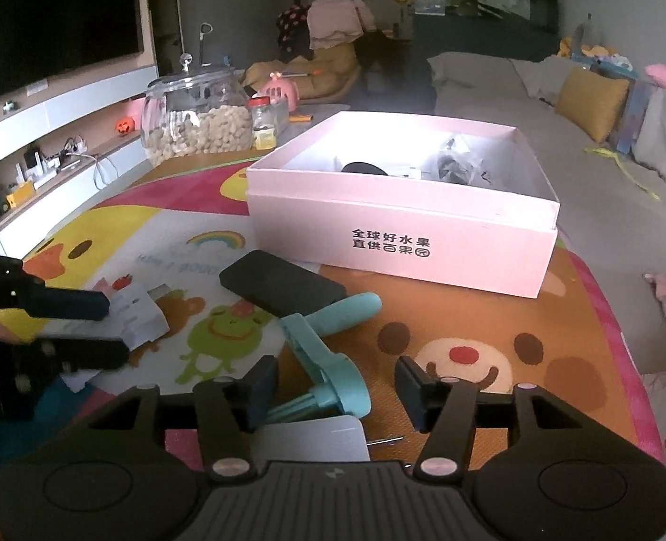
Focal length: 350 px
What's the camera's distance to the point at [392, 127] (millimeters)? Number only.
354
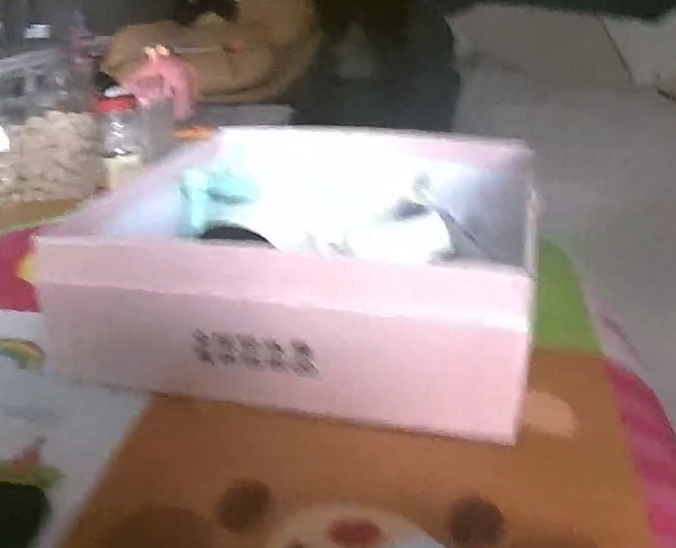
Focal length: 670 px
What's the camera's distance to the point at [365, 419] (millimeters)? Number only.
246
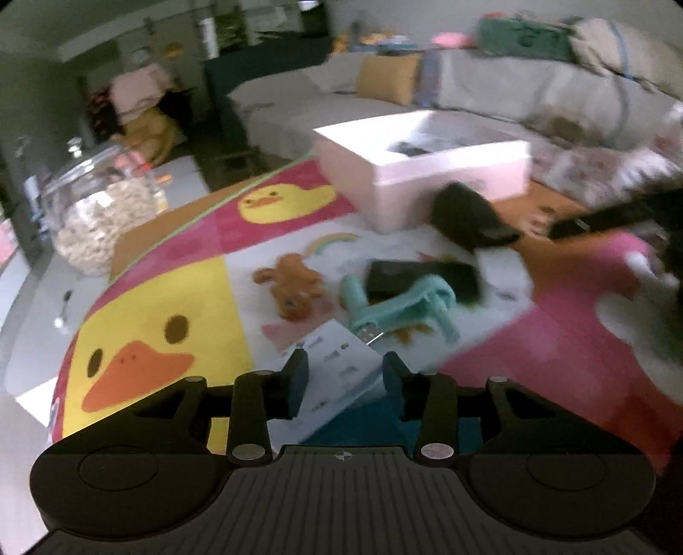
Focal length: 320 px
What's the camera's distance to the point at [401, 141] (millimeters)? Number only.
440
